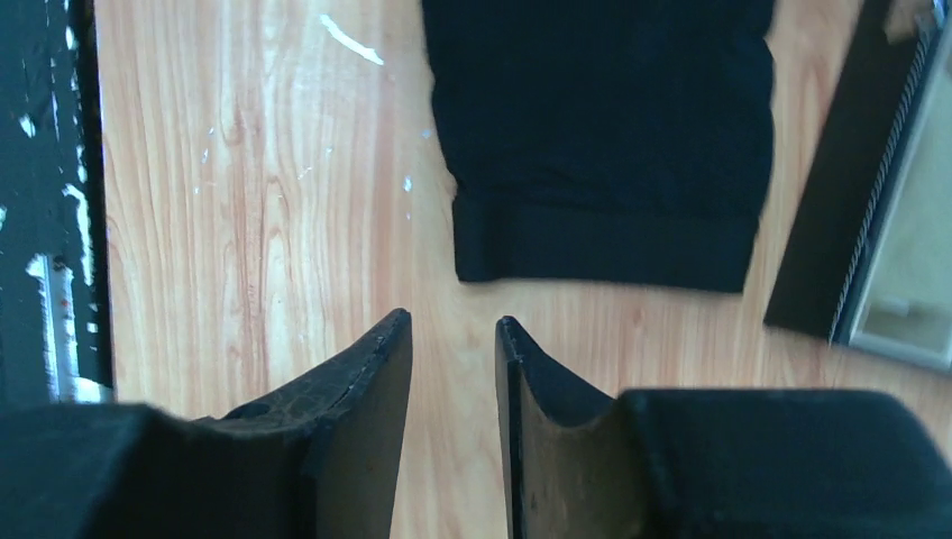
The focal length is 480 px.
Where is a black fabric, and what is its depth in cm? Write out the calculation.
Pixel: (603, 117)
Edge pixels: (441, 145), (772, 145)
Apparent size = 772 − 441 = 331 px
Physical size ≈ 17.1 cm
Depth = focal length × physical size ÷ apparent size = 480 × 17.1 ÷ 331 = 24.8 cm
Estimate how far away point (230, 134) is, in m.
0.223
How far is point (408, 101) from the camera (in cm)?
23.3
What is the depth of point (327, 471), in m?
0.072
